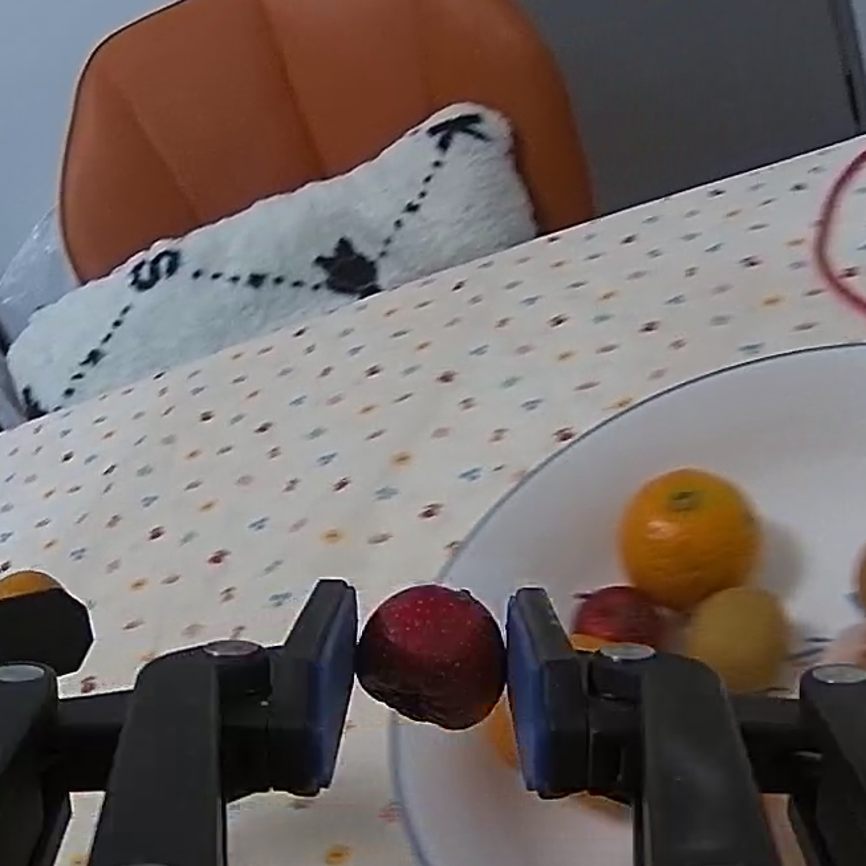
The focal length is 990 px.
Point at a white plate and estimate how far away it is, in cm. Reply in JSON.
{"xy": [848, 443], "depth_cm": 26.6}
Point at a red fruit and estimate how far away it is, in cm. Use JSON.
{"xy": [427, 646], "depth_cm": 12.4}
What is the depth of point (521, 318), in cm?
44.6
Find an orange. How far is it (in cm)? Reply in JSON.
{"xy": [686, 539], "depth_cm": 24.3}
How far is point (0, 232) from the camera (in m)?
1.917
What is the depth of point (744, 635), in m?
0.221
